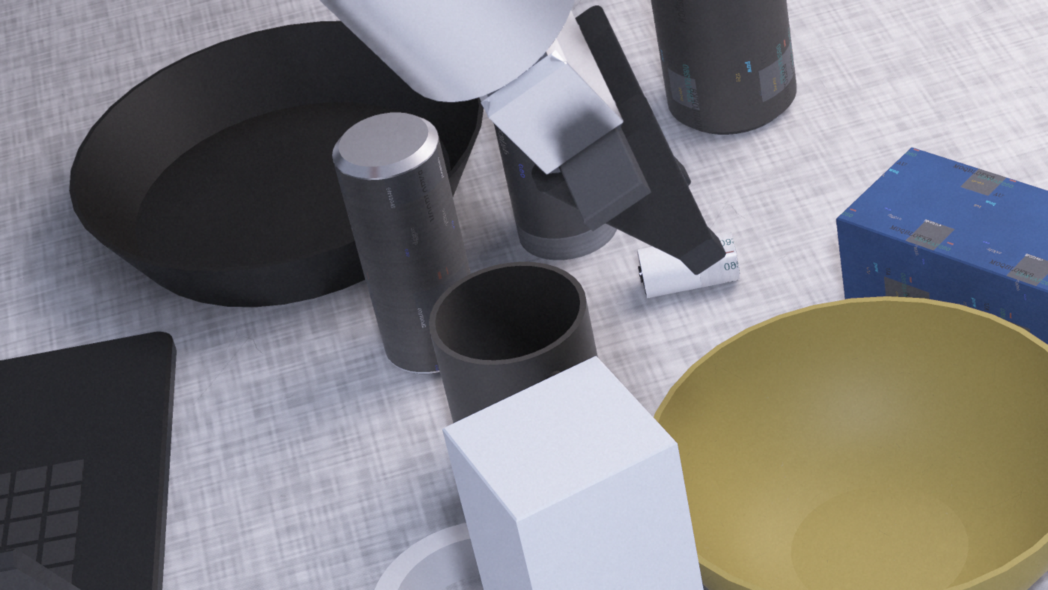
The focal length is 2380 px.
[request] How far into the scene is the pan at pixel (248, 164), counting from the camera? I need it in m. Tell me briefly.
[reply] The camera is 1.41 m from the pan at pixel (248, 164).
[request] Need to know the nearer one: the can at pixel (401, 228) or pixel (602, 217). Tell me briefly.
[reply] Pixel (602, 217) is in front.
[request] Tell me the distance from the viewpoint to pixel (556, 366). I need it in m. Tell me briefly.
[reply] The depth is 1.09 m.
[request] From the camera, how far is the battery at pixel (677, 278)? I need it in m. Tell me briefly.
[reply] Depth: 1.24 m.
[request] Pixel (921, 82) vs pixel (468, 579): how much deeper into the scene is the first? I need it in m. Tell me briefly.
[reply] Looks like 0.25 m.
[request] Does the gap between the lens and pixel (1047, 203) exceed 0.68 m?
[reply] Yes.
